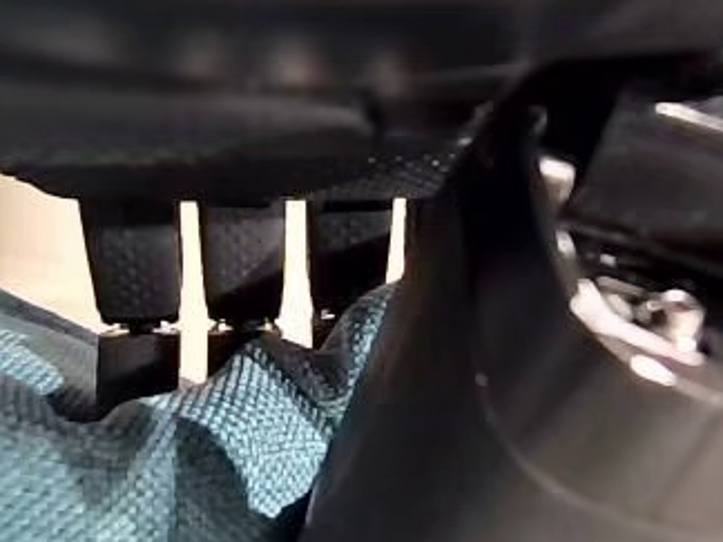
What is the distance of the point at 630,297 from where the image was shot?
0.208 ft

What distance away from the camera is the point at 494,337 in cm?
6.4

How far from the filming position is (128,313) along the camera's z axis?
4.68 inches

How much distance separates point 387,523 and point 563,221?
39mm

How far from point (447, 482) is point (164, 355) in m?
0.067

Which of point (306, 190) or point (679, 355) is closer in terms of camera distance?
point (679, 355)

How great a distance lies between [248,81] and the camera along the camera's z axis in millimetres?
62

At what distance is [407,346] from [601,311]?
2.4cm

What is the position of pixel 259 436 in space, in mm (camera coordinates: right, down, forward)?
(-14, 23, 94)

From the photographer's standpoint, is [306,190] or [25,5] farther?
[306,190]

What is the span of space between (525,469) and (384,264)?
0.062 metres

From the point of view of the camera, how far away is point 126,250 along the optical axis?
10.5 cm

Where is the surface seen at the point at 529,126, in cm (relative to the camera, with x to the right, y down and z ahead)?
(1.6, -1.4, 6.5)

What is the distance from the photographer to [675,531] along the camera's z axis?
6.2cm

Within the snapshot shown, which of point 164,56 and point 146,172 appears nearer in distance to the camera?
point 164,56

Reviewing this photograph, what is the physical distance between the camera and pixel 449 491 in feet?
0.231

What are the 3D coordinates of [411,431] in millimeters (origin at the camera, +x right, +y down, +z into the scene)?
(5, 17, 74)

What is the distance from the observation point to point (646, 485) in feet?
0.198

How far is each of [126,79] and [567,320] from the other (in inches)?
1.72

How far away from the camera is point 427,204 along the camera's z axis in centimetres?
8.8

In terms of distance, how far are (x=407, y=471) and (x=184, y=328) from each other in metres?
0.066
